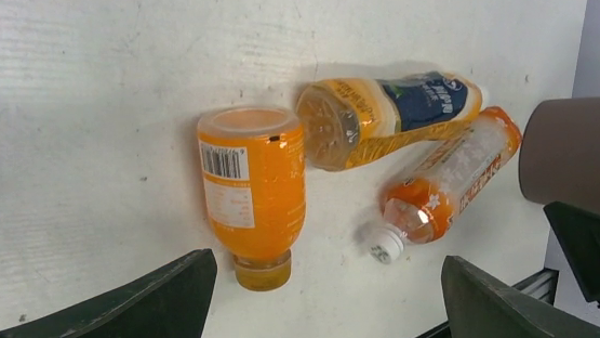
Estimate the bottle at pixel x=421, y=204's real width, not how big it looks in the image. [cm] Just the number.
6.1

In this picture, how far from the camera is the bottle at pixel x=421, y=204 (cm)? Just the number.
37.5

